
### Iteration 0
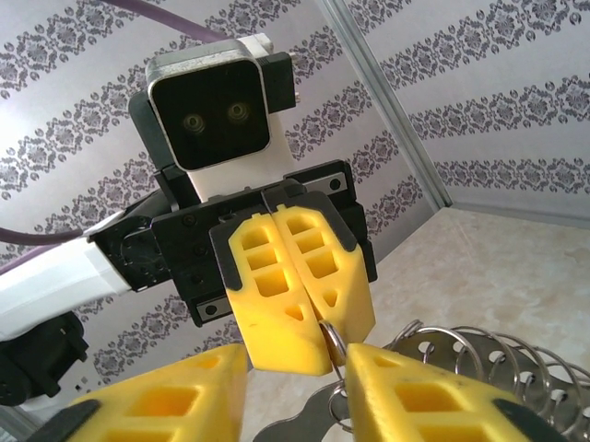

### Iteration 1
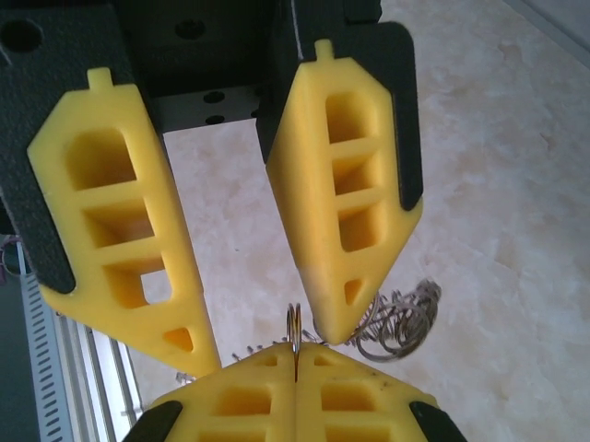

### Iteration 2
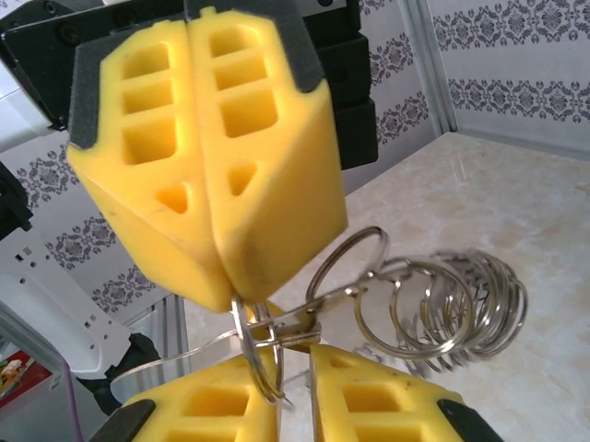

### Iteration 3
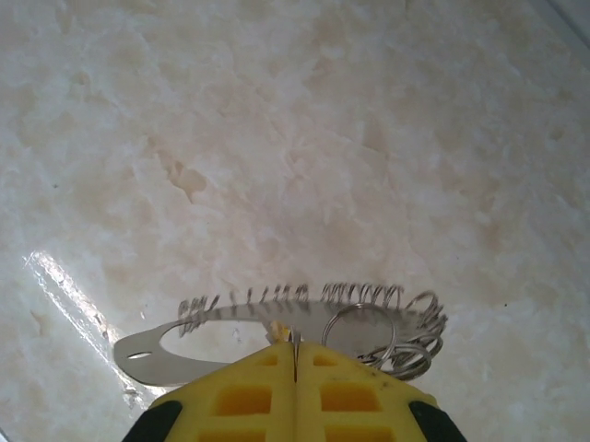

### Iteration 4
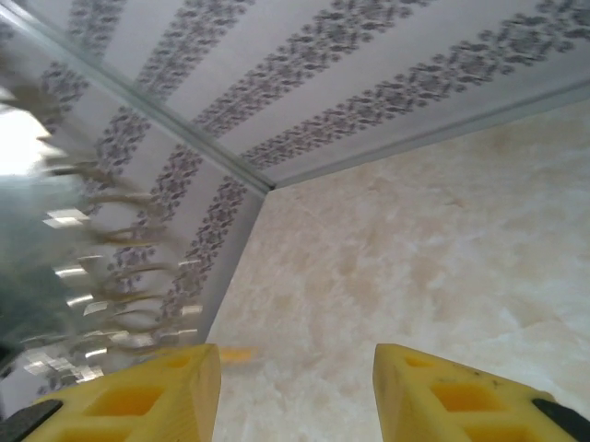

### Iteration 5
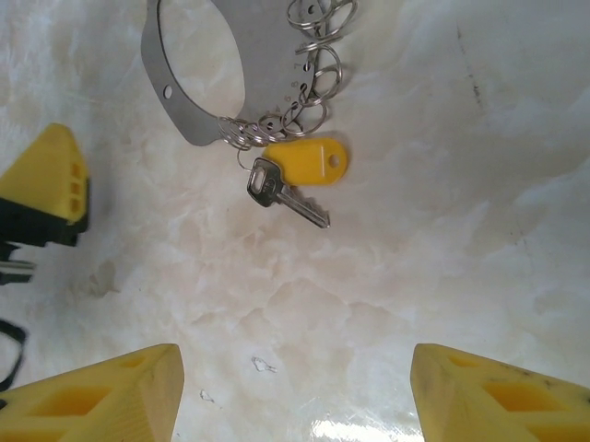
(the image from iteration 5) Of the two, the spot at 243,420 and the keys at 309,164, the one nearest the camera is the keys at 309,164.
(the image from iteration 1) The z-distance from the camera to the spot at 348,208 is 3.1in.
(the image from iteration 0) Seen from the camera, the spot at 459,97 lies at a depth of 26.9in.
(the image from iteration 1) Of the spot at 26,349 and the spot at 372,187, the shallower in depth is the spot at 372,187.
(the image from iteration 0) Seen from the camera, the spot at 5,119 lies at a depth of 25.3in.
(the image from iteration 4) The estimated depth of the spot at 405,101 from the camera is 21.5in.
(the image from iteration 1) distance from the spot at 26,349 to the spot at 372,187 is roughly 22.5in
